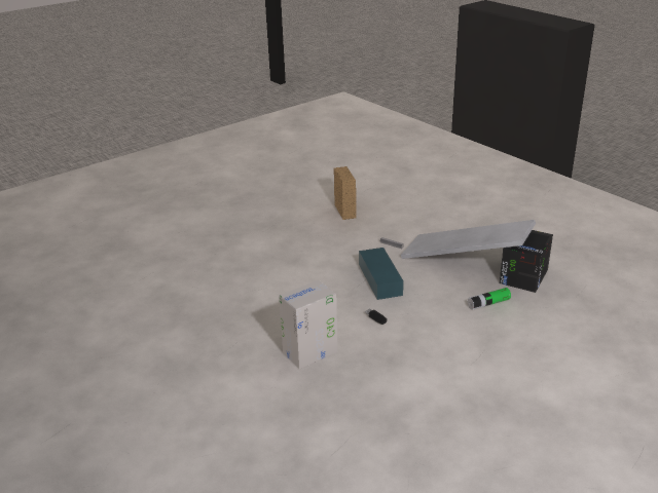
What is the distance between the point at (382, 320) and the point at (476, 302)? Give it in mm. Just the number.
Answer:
109
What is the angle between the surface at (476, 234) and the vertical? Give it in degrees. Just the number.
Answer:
68
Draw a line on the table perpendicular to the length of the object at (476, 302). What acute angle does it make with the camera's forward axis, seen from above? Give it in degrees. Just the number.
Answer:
22
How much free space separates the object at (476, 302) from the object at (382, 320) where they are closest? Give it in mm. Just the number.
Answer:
97
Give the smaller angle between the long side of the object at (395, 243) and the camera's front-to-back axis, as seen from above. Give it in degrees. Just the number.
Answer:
56
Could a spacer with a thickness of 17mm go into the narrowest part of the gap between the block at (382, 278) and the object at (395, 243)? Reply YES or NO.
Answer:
YES
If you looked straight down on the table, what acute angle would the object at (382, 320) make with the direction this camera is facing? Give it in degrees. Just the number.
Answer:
39
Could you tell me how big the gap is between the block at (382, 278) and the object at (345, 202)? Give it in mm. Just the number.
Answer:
118
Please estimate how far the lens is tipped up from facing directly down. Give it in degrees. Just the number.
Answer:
59
